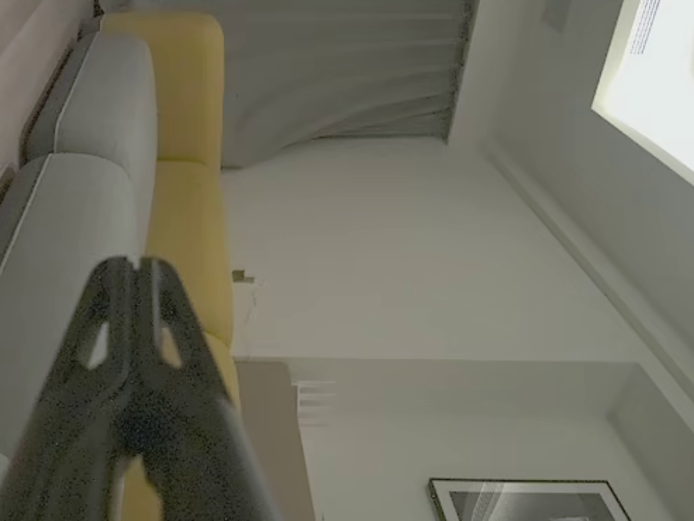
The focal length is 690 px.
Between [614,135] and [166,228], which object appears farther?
[614,135]

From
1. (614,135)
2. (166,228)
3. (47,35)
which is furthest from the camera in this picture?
(614,135)

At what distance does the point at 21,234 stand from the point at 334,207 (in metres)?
2.382

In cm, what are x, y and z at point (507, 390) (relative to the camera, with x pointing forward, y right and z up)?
(298.0, 59.0, -49.4)

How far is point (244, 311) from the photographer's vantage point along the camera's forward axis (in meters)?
2.835

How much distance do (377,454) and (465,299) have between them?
81.7cm

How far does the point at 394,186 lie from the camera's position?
4.017 meters

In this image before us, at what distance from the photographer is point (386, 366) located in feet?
9.074

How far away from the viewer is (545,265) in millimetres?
3558

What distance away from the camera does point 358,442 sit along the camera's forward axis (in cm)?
275.8

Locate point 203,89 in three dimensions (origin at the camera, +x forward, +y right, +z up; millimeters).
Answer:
(3026, -631, 773)

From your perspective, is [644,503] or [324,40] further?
[324,40]

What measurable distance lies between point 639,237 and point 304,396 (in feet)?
5.947

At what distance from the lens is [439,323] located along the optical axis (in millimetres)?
3008

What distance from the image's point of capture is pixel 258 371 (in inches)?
100.23

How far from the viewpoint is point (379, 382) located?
110.31 inches

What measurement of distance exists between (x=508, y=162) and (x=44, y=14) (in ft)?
9.865

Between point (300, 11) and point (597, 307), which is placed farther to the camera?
point (300, 11)

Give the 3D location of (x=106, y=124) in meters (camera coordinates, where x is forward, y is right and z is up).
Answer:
(1.935, -0.701, 0.403)

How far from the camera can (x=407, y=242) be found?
351.7 centimetres

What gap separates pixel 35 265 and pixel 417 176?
10.093 feet

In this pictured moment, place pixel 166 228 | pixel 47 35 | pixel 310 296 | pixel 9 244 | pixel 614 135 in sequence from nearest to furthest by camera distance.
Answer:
pixel 9 244 → pixel 47 35 → pixel 166 228 → pixel 310 296 → pixel 614 135

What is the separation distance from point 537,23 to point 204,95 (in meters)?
2.286
